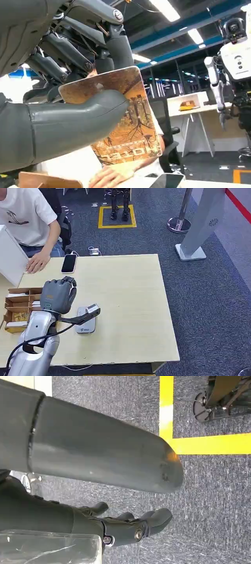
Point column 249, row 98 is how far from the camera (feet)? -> In camera coordinates, point column 249, row 98 has a depth of 4.6 feet.
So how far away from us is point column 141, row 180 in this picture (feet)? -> The photo places point column 141, row 180 at a depth of 1.7 feet.
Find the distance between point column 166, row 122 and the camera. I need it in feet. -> The camera is separated from point column 166, row 122 by 3.7 feet.
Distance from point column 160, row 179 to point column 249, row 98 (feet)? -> As the crow flies, point column 249, row 98 to point column 160, row 179 is 4.3 feet.
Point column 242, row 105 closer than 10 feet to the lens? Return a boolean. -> True
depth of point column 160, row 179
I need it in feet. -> From where the picture was taken, point column 160, row 179 is about 1.5 feet away.
